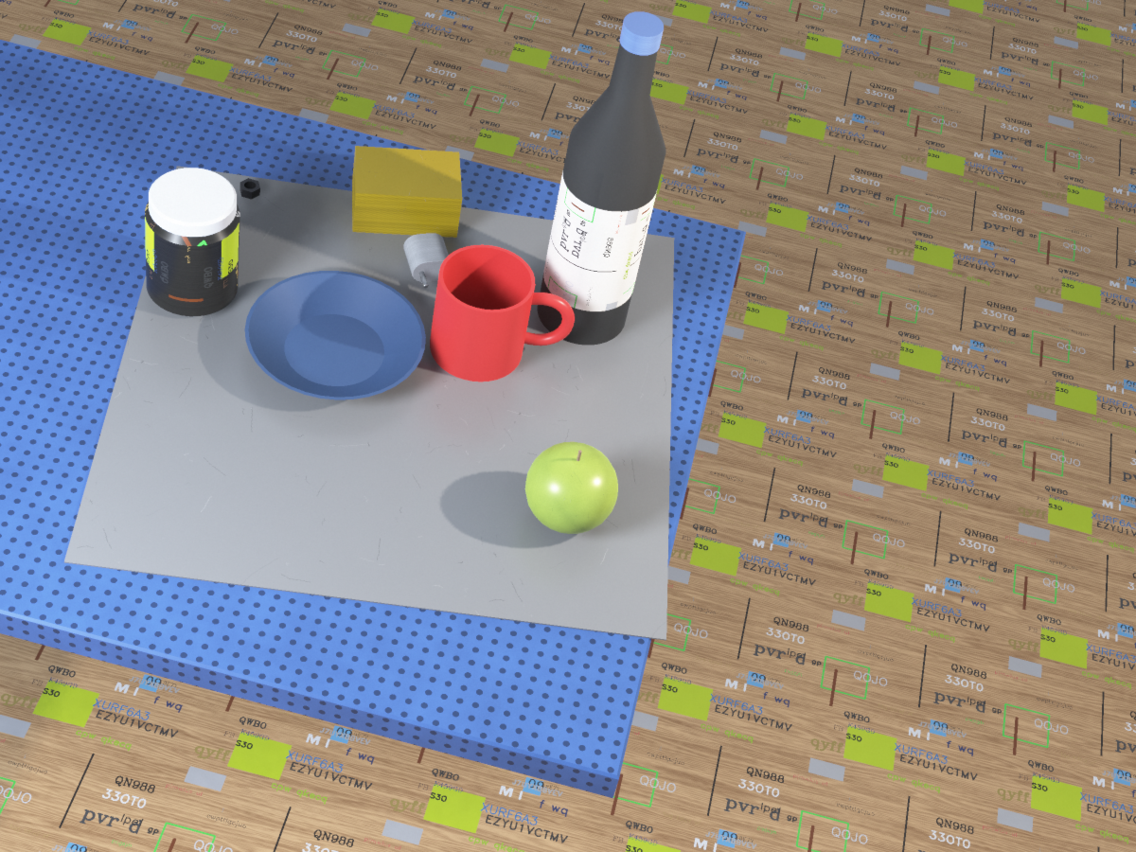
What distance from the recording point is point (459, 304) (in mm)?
1528

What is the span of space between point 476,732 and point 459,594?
119 mm

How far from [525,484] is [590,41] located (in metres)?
1.78

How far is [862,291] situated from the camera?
9.292 ft

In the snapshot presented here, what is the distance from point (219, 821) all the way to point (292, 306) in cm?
75.2

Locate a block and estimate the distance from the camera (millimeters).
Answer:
(406, 191), 1658 millimeters

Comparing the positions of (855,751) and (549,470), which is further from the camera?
(855,751)

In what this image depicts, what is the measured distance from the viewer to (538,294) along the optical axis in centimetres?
156.1

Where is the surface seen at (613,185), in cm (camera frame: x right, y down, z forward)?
(3.5, -18.5, 150.0)

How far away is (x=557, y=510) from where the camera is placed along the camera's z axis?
1452mm

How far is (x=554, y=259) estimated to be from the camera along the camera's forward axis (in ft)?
5.21

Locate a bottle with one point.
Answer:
(607,194)

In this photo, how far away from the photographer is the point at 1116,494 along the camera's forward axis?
2.63 metres

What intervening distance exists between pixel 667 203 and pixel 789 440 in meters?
0.48

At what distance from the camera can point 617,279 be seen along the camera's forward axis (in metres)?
1.58

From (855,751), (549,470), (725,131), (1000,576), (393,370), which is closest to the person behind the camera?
(549,470)

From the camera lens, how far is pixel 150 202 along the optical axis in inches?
59.81

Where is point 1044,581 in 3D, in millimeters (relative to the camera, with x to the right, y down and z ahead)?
(613, 200, 2513)
